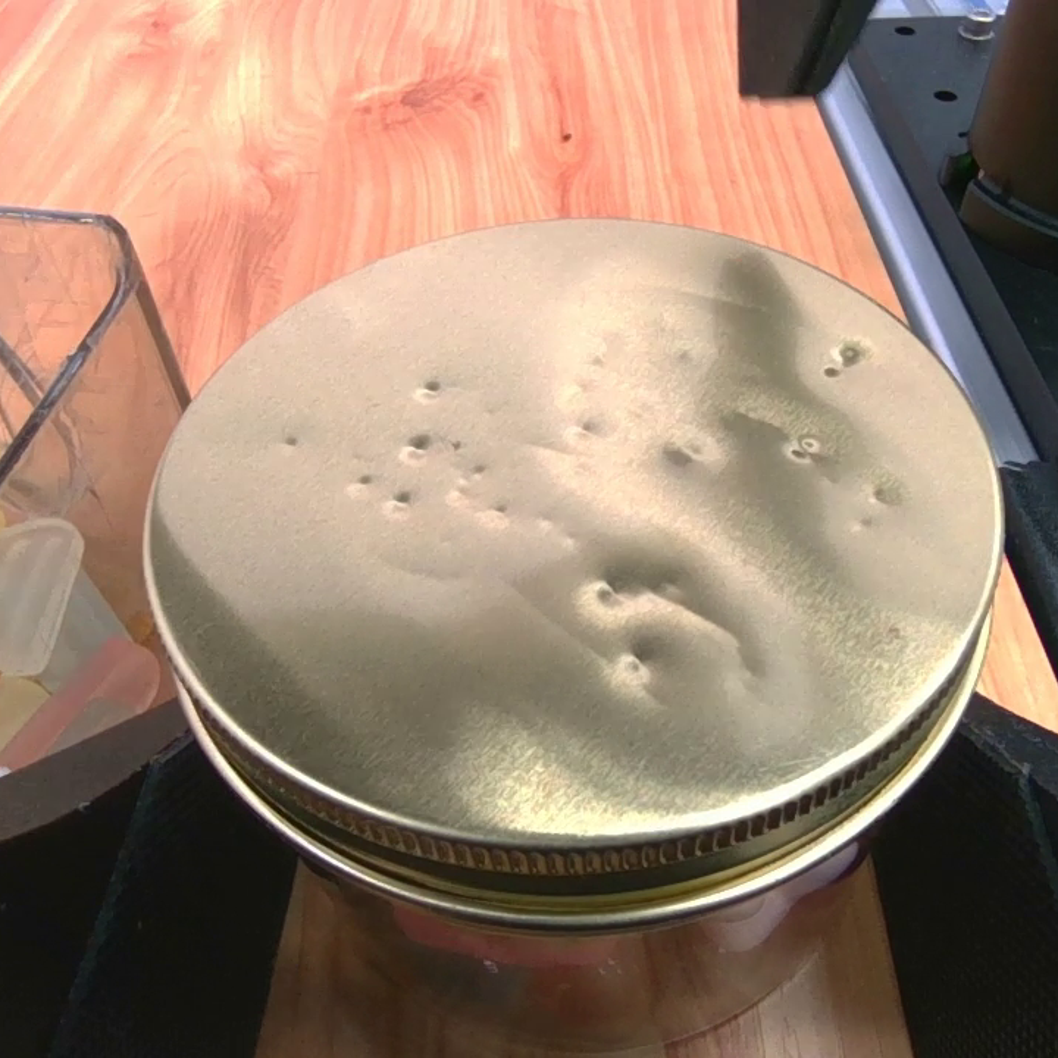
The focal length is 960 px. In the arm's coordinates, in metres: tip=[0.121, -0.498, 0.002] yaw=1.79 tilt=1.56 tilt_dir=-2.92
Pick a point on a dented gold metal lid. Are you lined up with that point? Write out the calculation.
Dented gold metal lid: at (573, 519)
Where the gripper would land if lowered straight down: (585, 659)
Offset right in the picture ≈ 0.001 m
Offset up in the picture ≈ -0.024 m (measured in the arm's xy plane; from this camera angle, the point appears above the landing spot)
Picture right, in the arm's axes = (cos(yaw), sin(yaw)) = (cos(1.79), sin(1.79)) = (-0.217, 0.976)
Picture up, in the arm's axes = (-sin(yaw), cos(yaw)) = (-0.976, -0.217)
Move = offset right × picture right + offset up × picture up = 0.001 × (-0.217, 0.976) + (-0.024) × (-0.976, -0.217) = (0.023, 0.006) m
New position = tip + move = (0.121, -0.498) + (0.023, 0.006) = (0.144, -0.492) m
Distance to move = √(0.023² + 0.006²) = 0.024 m
Lined up (within 0.02 m)? 0.024 ≥ 0.02, so no
